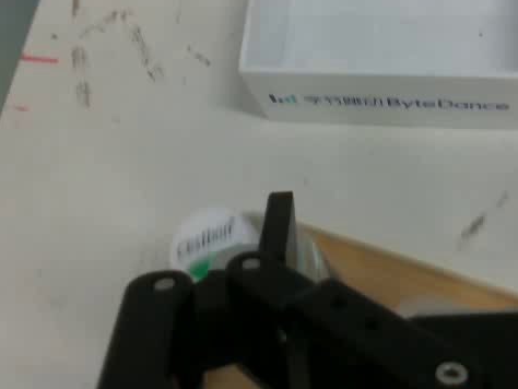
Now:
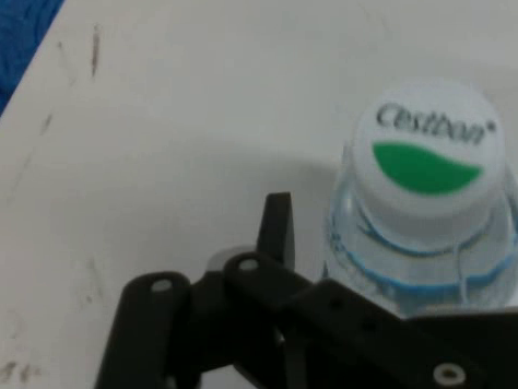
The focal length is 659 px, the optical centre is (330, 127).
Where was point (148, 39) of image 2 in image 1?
out of view
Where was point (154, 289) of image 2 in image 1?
on the gripper
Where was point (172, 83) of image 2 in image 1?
out of view
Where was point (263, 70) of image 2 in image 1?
out of view
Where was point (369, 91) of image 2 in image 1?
out of view
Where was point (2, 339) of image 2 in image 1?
[106, 4]
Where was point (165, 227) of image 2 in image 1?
out of view
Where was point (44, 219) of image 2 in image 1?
out of view
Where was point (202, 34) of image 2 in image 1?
out of view
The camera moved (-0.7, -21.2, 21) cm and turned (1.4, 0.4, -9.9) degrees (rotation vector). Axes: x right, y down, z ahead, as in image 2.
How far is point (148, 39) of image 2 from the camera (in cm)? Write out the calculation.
Same point in image 1: out of view, so can't triangulate
Depth ≈ 37.1 cm
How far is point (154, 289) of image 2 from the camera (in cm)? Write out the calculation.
Same point in image 1: it moves with the camera, so can't triangulate
Depth ≈ 12.8 cm
